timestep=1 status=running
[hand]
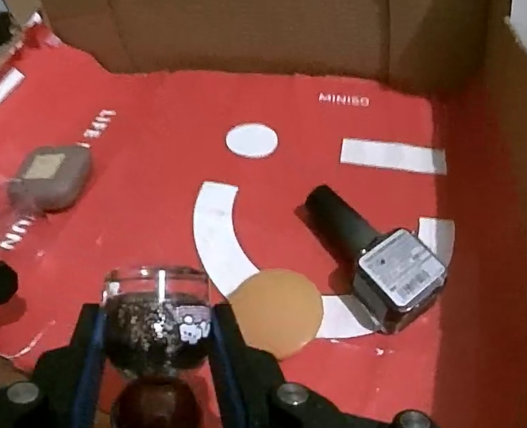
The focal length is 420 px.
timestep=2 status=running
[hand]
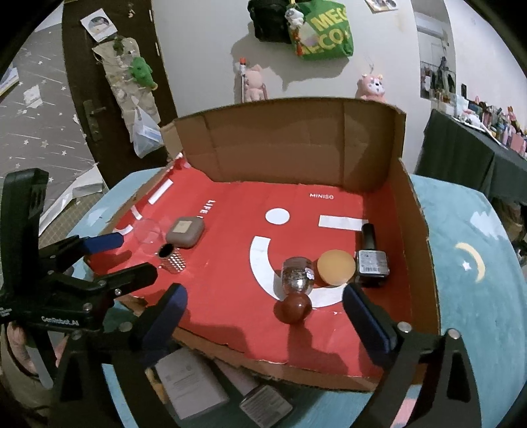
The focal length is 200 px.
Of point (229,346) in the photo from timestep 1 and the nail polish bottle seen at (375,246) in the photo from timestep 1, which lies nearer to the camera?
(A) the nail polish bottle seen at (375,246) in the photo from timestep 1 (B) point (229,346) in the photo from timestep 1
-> B
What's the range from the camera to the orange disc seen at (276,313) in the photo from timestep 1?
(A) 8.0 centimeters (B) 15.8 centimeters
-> B
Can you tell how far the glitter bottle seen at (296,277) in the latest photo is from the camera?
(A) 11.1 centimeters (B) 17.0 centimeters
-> B
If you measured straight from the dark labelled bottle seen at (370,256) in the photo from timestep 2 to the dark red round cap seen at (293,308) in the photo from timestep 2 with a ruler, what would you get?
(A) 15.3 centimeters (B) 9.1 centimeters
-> B
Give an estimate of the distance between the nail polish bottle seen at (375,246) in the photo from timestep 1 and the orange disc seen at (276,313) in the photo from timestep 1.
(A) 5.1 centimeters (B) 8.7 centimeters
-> A
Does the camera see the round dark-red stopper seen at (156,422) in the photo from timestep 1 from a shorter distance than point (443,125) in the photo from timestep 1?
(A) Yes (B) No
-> A
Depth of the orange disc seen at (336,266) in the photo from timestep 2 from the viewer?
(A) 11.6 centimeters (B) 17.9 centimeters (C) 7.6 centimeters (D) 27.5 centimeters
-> B
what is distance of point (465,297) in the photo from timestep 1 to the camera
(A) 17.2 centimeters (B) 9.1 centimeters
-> A
